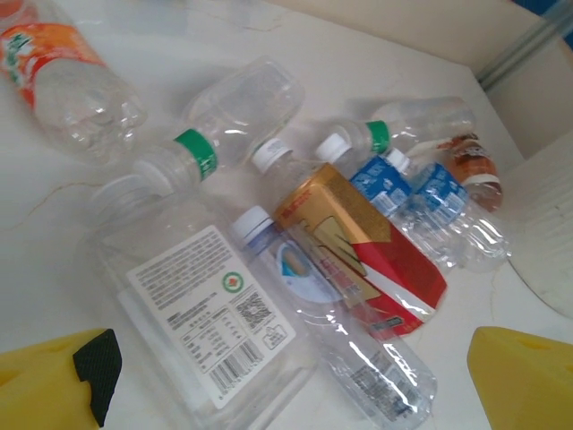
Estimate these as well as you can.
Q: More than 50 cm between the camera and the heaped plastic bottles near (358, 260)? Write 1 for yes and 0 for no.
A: 0
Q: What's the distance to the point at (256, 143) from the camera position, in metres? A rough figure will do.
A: 0.28 m
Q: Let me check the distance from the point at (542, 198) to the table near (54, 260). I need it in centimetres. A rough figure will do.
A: 47 cm
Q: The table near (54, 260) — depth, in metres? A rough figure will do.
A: 0.21 m
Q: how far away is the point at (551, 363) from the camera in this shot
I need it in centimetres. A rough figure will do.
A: 7 cm
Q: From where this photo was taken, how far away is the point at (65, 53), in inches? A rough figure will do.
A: 9 in
